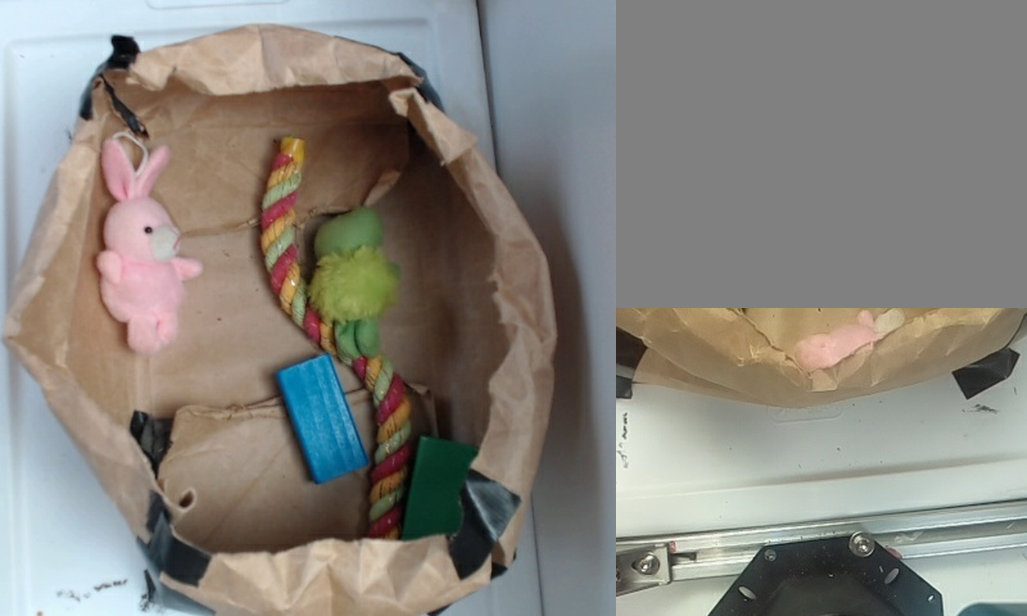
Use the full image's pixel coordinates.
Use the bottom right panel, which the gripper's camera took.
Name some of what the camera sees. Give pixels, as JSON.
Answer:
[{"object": "paper bag", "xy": [770, 376]}]

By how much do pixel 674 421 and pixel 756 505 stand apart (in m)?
0.08

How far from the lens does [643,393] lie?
275mm

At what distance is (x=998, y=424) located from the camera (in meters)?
0.30

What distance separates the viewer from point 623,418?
272 mm

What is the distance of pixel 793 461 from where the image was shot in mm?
278

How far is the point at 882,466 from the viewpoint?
28.4cm

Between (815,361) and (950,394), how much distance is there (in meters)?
0.09

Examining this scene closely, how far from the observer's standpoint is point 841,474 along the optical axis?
281mm

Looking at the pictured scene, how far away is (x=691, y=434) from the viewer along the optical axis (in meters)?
0.28

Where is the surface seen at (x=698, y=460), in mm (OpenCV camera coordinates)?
(-80, -2, 273)

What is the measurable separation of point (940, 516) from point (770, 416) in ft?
0.42

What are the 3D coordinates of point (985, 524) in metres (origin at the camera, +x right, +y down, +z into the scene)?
(0.108, 0.041, 0.286)

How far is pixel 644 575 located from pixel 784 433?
5.07 inches

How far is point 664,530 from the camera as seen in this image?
265 millimetres
